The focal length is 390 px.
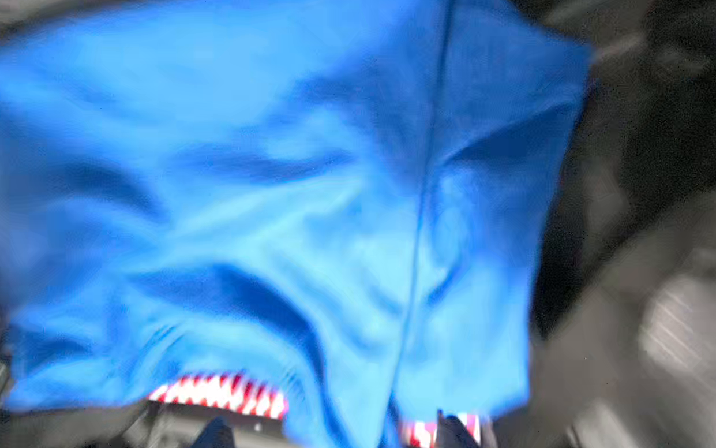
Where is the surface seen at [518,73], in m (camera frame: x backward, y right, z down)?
(-0.150, 0.059, -0.053)

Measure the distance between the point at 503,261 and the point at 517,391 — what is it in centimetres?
4.5

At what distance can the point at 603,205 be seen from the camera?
0.158 m

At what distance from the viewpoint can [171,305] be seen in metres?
0.200

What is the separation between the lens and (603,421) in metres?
0.153

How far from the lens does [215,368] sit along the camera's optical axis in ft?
0.752

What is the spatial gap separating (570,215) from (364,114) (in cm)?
9.1

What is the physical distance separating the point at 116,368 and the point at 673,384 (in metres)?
0.263

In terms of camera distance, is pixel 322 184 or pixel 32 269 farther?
pixel 32 269

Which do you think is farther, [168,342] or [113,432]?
[113,432]

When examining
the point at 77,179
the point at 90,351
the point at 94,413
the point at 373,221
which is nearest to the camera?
the point at 373,221

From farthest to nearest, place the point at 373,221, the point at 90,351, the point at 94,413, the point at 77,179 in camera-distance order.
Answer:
the point at 94,413, the point at 90,351, the point at 77,179, the point at 373,221

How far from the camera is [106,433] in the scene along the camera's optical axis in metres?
0.240

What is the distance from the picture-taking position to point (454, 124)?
0.147 metres

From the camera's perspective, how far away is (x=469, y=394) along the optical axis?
0.508ft

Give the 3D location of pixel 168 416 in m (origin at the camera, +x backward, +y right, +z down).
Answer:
(-0.251, -0.127, 0.120)

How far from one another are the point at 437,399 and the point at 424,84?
11.6cm

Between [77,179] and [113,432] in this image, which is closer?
[77,179]

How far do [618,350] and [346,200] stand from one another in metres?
0.105

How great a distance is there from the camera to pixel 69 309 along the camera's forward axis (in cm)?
20.4

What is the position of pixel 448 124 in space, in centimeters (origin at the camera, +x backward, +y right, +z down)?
(-14.6, 3.2, -3.4)

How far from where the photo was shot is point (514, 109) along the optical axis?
152 mm

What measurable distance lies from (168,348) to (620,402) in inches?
8.60
